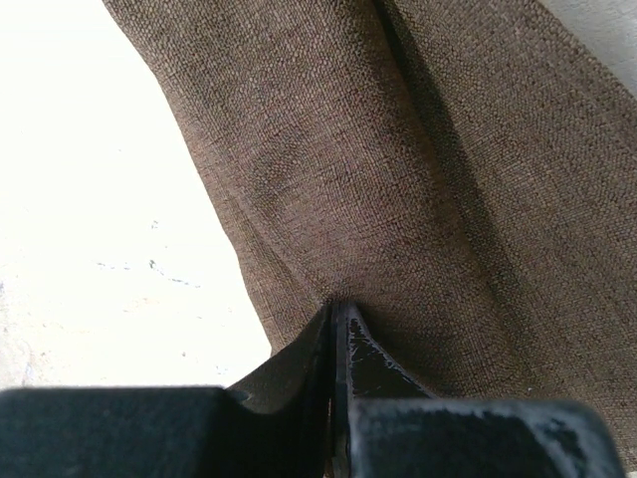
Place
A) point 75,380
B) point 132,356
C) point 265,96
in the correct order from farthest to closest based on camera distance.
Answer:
point 75,380 > point 132,356 > point 265,96

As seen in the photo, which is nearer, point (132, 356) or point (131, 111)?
point (131, 111)

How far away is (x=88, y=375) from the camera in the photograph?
0.802 feet

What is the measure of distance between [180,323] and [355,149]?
0.126 m

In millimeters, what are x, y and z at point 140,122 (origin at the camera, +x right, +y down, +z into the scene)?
(-71, -47, 181)

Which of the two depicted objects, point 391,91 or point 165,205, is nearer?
point 391,91

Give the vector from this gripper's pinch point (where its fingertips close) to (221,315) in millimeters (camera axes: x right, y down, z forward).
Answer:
(-49, 6, 40)

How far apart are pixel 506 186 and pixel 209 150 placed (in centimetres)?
9.1

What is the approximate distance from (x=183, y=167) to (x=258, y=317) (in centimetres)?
6.7

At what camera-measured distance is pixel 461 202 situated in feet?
0.405

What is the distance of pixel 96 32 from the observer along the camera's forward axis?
0.589 ft

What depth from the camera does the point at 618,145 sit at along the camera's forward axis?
10.2 centimetres

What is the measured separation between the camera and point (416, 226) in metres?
0.119

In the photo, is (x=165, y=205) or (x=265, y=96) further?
(x=165, y=205)

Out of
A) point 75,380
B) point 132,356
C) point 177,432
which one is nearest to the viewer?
point 177,432

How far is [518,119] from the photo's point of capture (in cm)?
11.1

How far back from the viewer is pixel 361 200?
0.398 ft

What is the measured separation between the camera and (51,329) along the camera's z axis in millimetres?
249

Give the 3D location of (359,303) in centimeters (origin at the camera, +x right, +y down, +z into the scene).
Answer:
(1.3, 2.0, 13.4)

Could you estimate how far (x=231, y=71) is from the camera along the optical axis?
126mm

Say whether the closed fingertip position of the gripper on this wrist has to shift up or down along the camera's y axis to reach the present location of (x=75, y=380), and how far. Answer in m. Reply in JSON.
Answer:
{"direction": "down", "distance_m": 0.054}

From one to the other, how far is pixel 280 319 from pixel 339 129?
0.072m

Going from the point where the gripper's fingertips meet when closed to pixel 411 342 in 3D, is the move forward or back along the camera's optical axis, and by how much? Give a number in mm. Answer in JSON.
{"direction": "back", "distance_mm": 19}

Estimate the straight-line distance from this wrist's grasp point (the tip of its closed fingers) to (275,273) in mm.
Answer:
27

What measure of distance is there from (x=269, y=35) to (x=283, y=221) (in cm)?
5.4

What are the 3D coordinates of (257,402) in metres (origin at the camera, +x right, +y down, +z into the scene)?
(-0.010, 0.027, 0.071)
